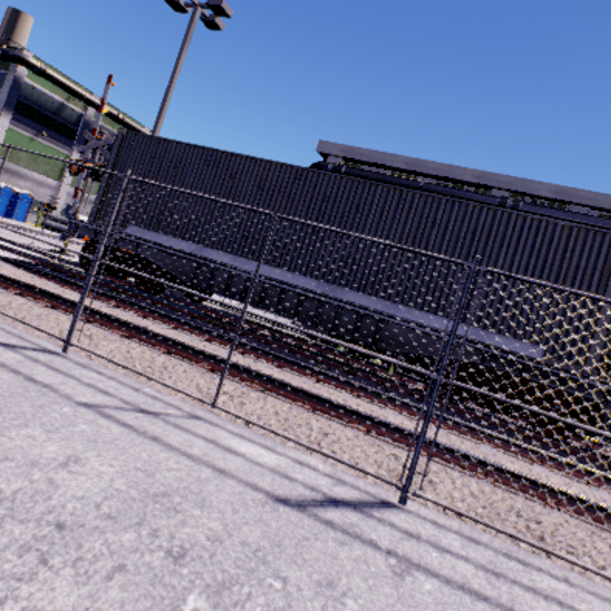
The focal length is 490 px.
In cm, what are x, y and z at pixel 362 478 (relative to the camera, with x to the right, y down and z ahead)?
(55, 157, 460)

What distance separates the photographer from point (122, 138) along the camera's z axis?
13267 millimetres

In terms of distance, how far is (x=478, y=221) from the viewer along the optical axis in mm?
9506

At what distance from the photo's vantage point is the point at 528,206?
2428cm

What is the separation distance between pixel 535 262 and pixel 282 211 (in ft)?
18.1

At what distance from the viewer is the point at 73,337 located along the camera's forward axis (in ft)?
21.3

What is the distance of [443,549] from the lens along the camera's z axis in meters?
3.71

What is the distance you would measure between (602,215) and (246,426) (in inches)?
998

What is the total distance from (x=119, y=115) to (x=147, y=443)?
57.9m

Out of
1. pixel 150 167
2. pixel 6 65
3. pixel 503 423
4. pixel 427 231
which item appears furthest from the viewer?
pixel 6 65

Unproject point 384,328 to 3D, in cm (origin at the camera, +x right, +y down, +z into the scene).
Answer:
(164, 44, 997)

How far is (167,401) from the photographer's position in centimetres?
536

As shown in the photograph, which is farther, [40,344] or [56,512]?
[40,344]

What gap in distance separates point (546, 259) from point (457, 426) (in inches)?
151

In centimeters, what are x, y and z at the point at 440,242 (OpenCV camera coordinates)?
(276, -131, 980)

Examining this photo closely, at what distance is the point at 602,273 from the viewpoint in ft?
28.2

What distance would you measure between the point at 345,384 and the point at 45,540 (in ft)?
18.9

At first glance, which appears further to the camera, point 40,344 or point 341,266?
point 341,266

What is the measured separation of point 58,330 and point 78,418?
2870 mm

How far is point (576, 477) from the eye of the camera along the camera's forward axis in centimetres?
670

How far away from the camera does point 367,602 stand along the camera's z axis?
9.10ft

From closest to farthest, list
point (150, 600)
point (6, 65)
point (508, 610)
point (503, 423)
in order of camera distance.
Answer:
point (150, 600)
point (508, 610)
point (503, 423)
point (6, 65)

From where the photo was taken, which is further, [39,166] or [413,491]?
[39,166]
